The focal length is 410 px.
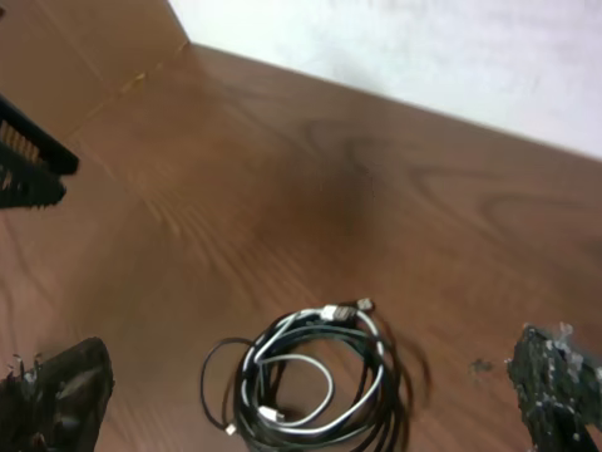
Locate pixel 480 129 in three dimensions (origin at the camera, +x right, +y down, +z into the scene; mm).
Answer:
(221, -118, 499)

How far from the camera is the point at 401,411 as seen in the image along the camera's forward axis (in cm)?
34.2

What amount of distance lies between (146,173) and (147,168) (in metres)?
0.013

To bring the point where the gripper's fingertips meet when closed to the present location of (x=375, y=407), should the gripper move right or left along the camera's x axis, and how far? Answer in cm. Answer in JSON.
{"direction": "right", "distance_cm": 6.3}

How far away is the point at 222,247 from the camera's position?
52.1cm

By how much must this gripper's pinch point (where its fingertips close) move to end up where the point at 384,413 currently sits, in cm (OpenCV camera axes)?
(7.0, 12.1, 24.3)

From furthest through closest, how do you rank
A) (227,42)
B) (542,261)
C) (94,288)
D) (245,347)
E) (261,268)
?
(227,42) > (94,288) > (261,268) > (245,347) > (542,261)

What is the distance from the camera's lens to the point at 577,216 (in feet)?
1.289

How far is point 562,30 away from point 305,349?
1.227ft

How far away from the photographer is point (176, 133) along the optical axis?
0.728 metres

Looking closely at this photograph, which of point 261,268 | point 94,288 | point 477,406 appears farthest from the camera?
point 94,288

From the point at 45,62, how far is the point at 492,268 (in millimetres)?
878

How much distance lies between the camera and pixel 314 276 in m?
0.451

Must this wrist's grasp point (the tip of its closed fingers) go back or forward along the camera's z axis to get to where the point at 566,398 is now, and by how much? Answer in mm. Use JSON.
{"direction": "back", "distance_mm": 19}

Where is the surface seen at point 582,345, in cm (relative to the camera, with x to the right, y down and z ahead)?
(22.7, 9.7, 32.6)

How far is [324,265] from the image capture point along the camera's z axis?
455mm

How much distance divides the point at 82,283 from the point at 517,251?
1.807 feet

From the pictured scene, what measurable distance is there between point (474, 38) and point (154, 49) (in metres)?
0.744

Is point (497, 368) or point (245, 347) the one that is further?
point (245, 347)

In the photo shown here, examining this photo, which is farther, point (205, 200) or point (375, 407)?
point (205, 200)

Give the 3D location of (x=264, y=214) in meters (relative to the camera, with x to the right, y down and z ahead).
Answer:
(-0.048, -0.016, 0.533)

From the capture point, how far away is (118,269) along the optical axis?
22.18 inches

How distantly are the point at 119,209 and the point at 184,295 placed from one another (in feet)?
0.785

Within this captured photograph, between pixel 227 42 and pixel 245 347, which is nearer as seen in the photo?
pixel 245 347

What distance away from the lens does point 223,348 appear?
1.422 ft

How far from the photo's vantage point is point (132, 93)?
2.929ft

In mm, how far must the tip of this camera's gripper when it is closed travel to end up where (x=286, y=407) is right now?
310
